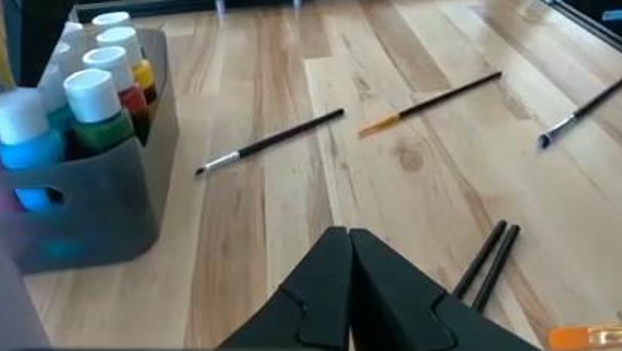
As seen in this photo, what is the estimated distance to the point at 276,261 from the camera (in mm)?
292

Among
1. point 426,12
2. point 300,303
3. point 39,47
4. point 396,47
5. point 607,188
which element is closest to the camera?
point 300,303

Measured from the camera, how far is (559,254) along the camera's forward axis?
28.1 cm

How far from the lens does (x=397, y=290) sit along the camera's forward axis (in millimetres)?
74

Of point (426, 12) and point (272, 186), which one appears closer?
point (272, 186)

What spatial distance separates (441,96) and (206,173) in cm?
21.7

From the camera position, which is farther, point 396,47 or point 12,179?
point 396,47

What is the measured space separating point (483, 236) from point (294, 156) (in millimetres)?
153

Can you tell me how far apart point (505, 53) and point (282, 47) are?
24.4cm

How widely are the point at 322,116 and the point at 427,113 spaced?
0.297 ft

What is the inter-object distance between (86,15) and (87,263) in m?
0.52

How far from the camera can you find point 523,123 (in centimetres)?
39.5

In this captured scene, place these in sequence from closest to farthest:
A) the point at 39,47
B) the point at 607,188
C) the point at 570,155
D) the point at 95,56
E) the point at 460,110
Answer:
the point at 39,47, the point at 95,56, the point at 607,188, the point at 570,155, the point at 460,110

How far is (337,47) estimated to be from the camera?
0.55m

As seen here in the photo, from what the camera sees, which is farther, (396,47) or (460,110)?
(396,47)

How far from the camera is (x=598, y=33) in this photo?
1.731ft

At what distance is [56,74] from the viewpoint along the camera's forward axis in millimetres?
292

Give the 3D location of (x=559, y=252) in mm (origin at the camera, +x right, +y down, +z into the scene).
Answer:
(144, 45, 282)

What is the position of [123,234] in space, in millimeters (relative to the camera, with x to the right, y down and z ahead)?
(-112, 35, 288)

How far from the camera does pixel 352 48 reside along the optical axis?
54.4 cm

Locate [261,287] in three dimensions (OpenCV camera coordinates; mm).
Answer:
(-28, 64, 277)

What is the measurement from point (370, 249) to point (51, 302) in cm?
25.3

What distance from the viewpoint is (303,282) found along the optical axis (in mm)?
77
